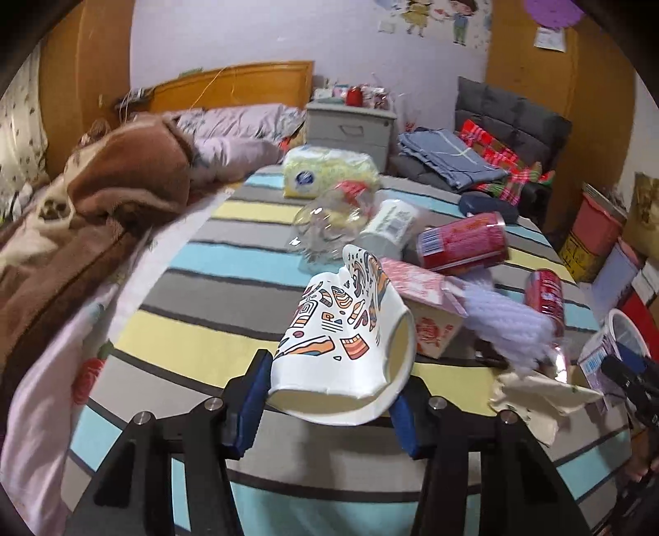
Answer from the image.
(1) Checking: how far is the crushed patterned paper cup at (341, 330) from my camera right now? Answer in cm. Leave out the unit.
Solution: 11.4
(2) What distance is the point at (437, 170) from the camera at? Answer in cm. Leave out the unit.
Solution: 60.5
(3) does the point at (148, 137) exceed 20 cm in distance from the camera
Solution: yes
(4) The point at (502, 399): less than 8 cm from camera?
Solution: no
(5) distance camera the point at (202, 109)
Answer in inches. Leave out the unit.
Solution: 42.6
